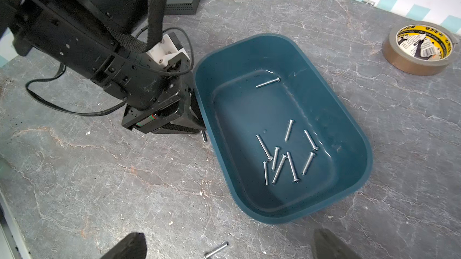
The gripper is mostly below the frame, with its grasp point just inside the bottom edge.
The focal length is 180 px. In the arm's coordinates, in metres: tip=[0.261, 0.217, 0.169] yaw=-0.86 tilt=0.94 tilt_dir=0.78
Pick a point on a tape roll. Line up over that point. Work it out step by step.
Tape roll: pixel (418, 48)
Spot straight below the gripper: (241, 244)
Offset right in the picture ≈ 0.310 m
Offset up in the picture ≈ 0.279 m
Picture right, in the arm's axes = (cos(yaw), sin(yaw)) = (cos(-0.86), sin(-0.86)) = (0.652, -0.758)
Picture up, in the arm's axes = (-sin(yaw), cos(yaw)) = (0.758, 0.652)
Move = offset right * picture right + offset up * picture up = 0.310 * (0.652, -0.758) + 0.279 * (0.758, 0.652) = (0.414, -0.053) m
New position = tip + move = (0.261, 0.217) + (0.414, -0.053) = (0.675, 0.164) m
Distance to move = sqrt(0.414^2 + (-0.053)^2) = 0.417 m
Already lined up (within 0.02 m)? 0.417 >= 0.02, so no
